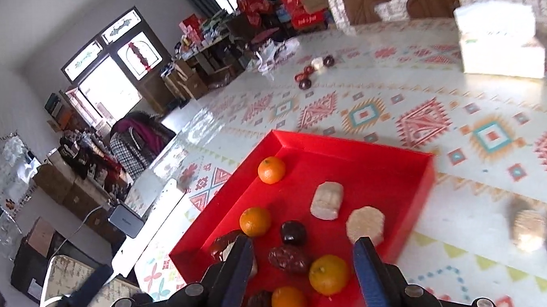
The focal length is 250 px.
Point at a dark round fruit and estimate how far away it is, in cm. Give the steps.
Pixel: (293, 233)
Endpoints: (280, 233), (306, 233)
Apparent span = 306 - 280 = 26 px
True span ≈ 2.5 cm
Distance = focal length * true span / apparent span = 250 * 2.5 / 26 = 24.0 cm
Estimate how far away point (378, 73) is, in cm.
40.4
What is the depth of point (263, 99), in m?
0.550
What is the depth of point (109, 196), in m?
2.200
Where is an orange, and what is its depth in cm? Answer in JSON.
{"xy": [288, 301], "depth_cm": 17.9}
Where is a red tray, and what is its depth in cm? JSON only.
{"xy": [390, 179], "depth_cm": 24.5}
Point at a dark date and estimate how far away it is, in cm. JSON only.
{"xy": [288, 258], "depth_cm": 21.4}
